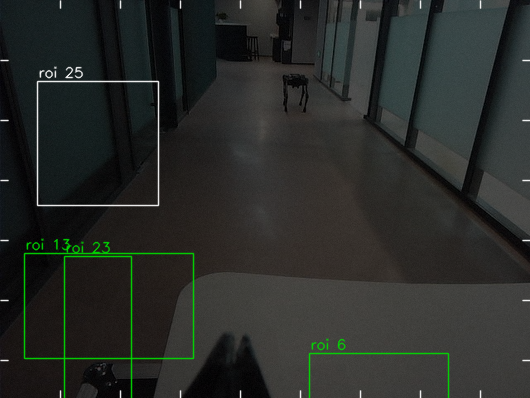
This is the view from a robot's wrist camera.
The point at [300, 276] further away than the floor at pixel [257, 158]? No.
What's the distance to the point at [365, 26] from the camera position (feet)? 16.5
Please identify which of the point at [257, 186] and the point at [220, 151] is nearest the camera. point at [257, 186]
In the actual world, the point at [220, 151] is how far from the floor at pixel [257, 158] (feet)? 1.3
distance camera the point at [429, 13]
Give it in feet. 10.7
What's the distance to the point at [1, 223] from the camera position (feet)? 4.6
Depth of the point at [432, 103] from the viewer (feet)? 10.4
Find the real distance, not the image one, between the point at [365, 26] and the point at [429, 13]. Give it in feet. 6.3
